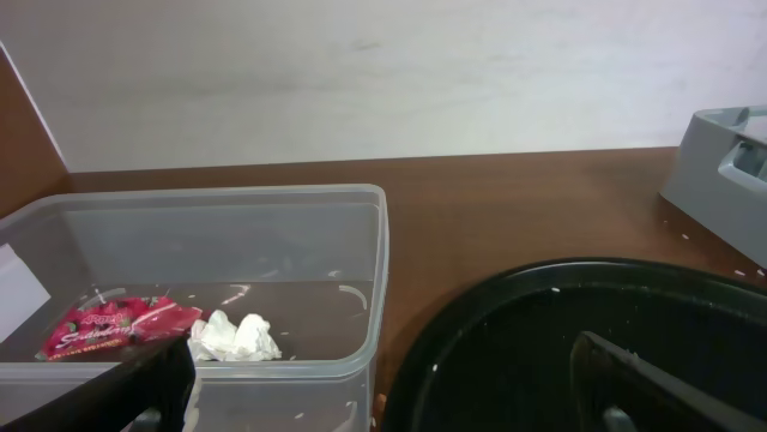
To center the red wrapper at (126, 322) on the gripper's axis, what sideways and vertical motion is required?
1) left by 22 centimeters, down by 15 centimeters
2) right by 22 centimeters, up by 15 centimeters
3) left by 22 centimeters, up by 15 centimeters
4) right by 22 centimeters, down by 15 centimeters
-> 1)
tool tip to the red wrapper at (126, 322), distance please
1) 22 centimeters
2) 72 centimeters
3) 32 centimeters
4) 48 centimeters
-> 3)
